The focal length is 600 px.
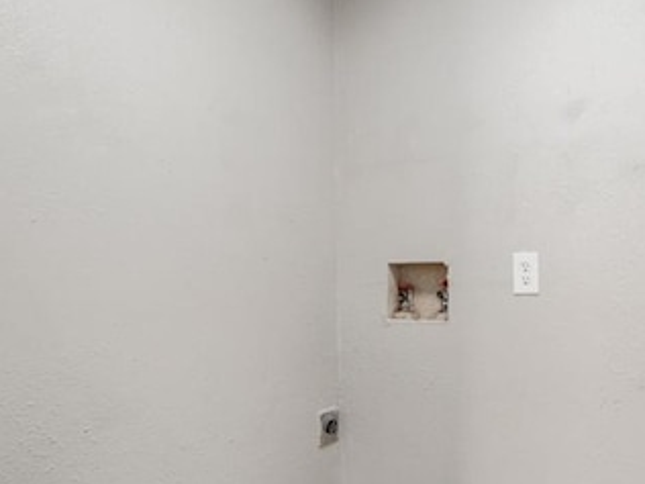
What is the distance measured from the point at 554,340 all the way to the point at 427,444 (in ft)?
1.71

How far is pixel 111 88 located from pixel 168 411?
76cm

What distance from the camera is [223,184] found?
167 cm

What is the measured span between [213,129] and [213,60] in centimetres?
18

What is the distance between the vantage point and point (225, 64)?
1712 millimetres

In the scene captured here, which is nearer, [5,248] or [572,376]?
[5,248]

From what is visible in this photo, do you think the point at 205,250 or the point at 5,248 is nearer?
the point at 5,248

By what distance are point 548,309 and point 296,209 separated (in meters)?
0.81

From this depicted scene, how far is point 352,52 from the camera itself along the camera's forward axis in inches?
82.8

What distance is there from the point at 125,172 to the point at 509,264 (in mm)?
1060

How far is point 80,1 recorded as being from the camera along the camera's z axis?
1387 mm

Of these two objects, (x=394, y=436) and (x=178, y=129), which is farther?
(x=394, y=436)

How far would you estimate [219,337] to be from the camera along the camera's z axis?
1610 millimetres

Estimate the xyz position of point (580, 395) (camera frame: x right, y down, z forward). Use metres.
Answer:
(0.71, 0.42, 1.59)

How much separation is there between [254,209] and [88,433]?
2.47ft

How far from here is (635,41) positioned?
1605mm

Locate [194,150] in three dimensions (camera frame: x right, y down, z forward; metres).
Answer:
(-0.32, -0.23, 1.60)

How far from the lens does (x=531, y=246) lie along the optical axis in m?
1.70

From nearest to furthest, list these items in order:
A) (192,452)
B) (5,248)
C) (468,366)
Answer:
1. (5,248)
2. (192,452)
3. (468,366)

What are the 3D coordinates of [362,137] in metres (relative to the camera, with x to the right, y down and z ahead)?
(0.14, -0.34, 2.05)

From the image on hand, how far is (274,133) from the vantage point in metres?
1.86

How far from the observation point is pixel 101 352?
1.33m

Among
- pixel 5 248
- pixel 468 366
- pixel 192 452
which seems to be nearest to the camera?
pixel 5 248
